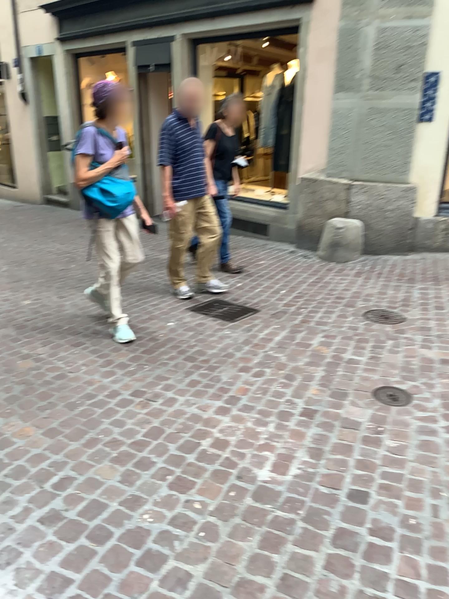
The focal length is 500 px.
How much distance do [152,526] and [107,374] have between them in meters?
1.30

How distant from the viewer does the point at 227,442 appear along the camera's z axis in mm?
2312

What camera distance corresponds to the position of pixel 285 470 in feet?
6.94

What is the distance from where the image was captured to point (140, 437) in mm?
2348

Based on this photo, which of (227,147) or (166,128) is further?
(227,147)

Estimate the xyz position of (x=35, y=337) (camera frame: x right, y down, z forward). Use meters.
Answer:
(-1.35, 0.31, 3.56)

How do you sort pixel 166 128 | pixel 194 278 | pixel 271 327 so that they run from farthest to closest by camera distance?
pixel 194 278, pixel 166 128, pixel 271 327

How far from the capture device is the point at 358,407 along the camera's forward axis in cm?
258

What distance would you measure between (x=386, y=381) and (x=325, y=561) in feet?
4.48

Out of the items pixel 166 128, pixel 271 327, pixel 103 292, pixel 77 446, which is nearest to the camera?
pixel 77 446

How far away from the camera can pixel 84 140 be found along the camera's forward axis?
313 centimetres

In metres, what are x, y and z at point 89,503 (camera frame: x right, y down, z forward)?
(-0.52, 0.81, 1.92)

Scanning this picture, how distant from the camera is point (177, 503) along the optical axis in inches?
75.6

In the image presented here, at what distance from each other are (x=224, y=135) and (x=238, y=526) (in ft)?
12.6

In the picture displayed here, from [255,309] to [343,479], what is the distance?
6.85 feet

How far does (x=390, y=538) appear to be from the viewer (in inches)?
68.7

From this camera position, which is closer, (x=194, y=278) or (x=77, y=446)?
(x=77, y=446)

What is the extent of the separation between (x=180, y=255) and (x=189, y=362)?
1.37m

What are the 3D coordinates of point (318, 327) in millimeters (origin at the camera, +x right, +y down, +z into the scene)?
(687, 252, 3623)

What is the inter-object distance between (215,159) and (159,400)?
2.82 metres

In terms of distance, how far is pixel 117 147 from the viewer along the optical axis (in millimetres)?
3219

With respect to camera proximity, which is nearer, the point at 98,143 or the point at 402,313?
the point at 98,143

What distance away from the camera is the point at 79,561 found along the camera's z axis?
5.44 ft
